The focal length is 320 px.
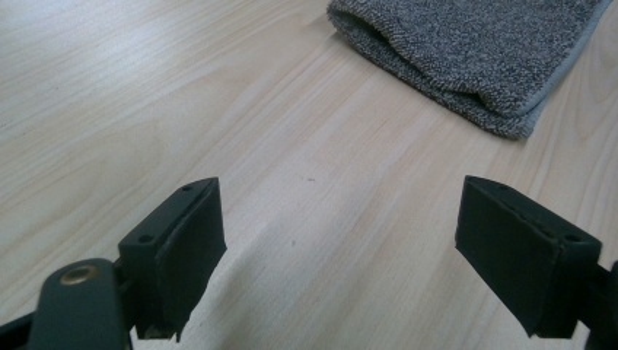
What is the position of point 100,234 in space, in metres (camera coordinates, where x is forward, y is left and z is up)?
(0.126, 0.083, -0.024)

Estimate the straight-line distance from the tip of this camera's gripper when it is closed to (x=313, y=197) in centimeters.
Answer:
3.3

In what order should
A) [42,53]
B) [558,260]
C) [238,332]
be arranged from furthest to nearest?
[42,53] → [238,332] → [558,260]

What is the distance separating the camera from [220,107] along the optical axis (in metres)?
0.17

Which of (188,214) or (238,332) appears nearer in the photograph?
(188,214)

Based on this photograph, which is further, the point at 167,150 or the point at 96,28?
the point at 96,28

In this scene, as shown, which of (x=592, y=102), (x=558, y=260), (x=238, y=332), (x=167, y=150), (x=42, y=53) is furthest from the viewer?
(x=592, y=102)

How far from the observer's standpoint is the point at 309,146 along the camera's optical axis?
0.16m

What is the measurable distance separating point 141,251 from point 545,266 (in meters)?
0.08

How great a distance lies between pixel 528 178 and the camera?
0.16 metres

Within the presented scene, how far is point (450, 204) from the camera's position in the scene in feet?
0.49

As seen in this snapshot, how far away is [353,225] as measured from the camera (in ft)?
0.46

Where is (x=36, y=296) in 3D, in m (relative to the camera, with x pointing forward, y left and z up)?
(0.112, 0.098, -0.044)

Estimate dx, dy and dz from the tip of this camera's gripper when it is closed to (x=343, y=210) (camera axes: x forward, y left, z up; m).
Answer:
(0.029, -0.005, -0.010)

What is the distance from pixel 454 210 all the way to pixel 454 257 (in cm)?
2.3

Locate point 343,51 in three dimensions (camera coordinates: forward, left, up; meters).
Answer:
(0.198, -0.022, 0.077)

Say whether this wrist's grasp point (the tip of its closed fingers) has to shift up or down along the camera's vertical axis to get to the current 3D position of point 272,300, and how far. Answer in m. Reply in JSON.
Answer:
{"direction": "down", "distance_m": 0.041}

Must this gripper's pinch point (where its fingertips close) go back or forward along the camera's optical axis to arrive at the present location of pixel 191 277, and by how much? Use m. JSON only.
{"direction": "back", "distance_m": 0.037}

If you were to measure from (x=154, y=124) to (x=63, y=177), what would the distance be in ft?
0.14

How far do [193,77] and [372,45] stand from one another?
0.11 m

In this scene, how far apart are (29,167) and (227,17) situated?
138 millimetres

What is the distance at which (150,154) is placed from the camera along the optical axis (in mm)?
147

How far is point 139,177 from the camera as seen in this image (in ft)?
0.46

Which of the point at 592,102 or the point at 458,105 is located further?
the point at 592,102

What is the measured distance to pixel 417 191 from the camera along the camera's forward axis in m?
0.15

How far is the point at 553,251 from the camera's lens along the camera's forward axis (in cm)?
6.3

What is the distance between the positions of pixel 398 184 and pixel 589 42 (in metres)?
0.21
